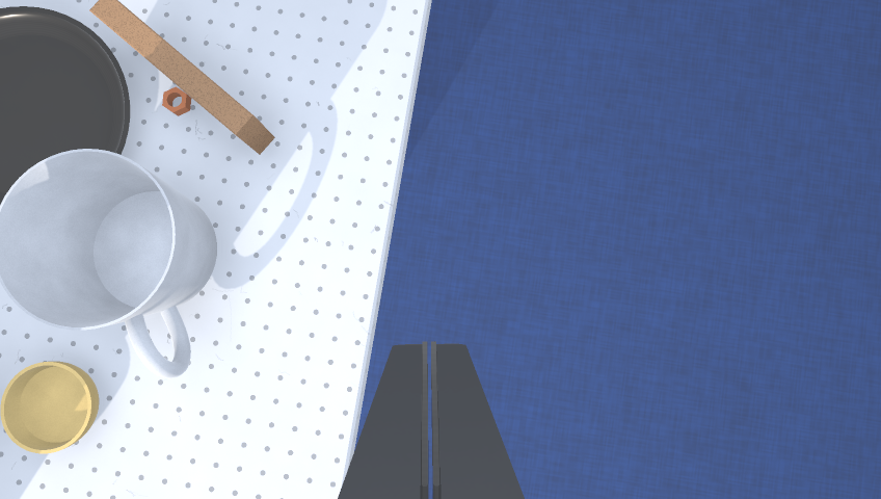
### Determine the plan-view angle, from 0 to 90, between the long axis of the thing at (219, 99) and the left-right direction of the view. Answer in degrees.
40

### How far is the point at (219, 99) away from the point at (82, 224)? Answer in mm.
127

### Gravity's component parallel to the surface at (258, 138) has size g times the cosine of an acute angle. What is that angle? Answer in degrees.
0

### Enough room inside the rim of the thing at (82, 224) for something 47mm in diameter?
yes

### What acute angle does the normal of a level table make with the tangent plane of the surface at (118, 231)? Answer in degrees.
90

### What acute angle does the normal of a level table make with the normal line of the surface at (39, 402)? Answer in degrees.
0

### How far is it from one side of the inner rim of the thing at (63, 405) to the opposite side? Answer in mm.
54

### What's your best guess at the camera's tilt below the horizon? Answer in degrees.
85

